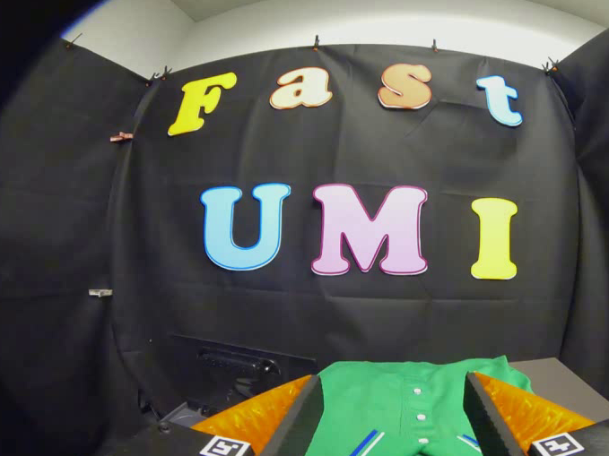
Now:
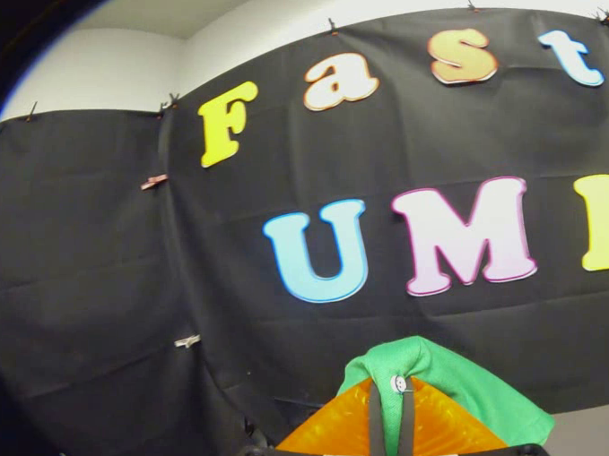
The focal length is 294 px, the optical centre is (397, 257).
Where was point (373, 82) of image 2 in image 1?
[328, 95]
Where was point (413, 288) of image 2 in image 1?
[316, 267]
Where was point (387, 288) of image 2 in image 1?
[295, 266]
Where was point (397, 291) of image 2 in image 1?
[303, 269]
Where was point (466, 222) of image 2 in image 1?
[372, 218]
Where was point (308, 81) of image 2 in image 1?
[279, 83]
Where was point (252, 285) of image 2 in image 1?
[175, 247]
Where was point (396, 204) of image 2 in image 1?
[317, 193]
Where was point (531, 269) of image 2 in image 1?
[422, 267]
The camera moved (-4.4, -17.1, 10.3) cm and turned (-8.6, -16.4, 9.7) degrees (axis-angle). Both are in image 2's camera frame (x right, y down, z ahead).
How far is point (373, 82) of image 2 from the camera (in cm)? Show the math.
Same point in image 1: (328, 95)
Lens distortion: too large to triangulate
Depth by eye ≈ 71.9 cm
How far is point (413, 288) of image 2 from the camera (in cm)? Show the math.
Same point in image 1: (316, 267)
Lens distortion: small
Corrected for the turn = (316, 267) rotated by (8.6, 16.4, -9.7) degrees = (401, 229)
Disparity in y = 229 − 288 = -59 px
Pixels from centre = 229 − 257 = -28 px
Depth = (focal length × move down − pixels from centre × move ahead) ÷ disparity = (294 × (-17.1) − (-28) × 10.3) ÷ (-59) = (-5027.4 − (-288.4)) ÷ (-59) = -4739 ÷ (-59) = 80.3 cm
